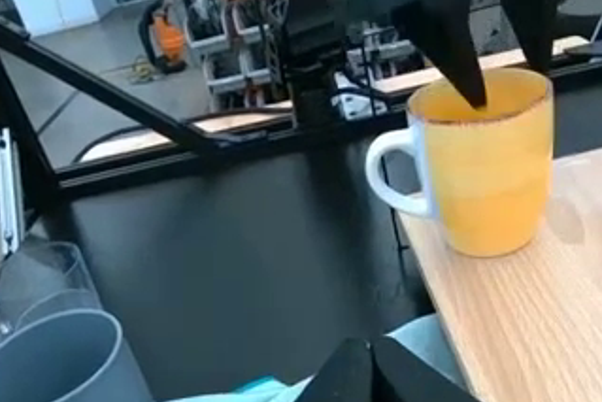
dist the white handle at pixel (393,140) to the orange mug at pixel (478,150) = 0.058 m.
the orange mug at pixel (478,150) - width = 0.111 m.
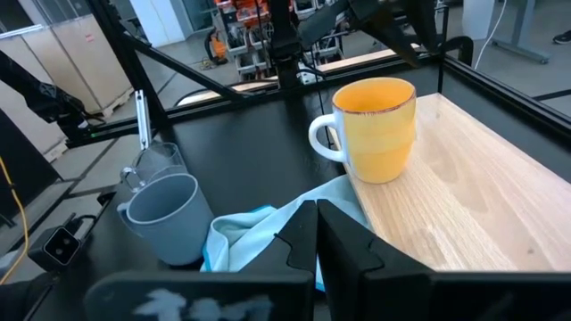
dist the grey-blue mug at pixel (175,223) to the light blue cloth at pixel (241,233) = 0.084 m.
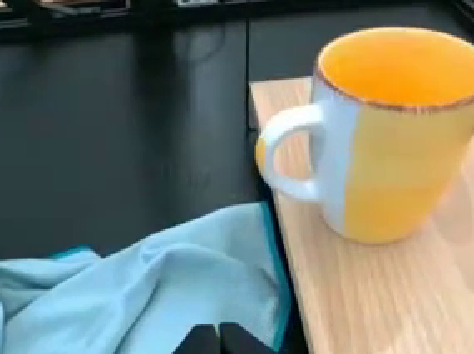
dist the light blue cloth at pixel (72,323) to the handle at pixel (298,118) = 0.178 m.
